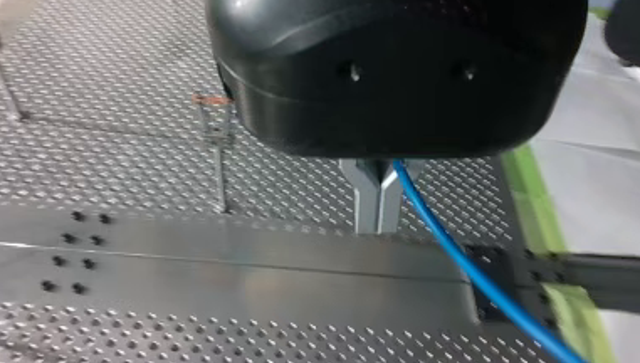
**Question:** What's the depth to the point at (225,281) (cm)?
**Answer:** The camera is 55.0 centimeters from the point at (225,281).

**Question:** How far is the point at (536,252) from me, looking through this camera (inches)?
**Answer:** I'd estimate 24.1 inches.

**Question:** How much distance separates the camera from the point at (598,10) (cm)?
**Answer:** 104.3 centimeters from the camera.

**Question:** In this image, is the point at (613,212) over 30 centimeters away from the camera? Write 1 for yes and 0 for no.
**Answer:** 1

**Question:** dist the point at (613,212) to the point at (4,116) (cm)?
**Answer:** The distance is about 81.5 centimeters.

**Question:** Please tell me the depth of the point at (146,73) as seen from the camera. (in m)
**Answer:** 0.773 meters.

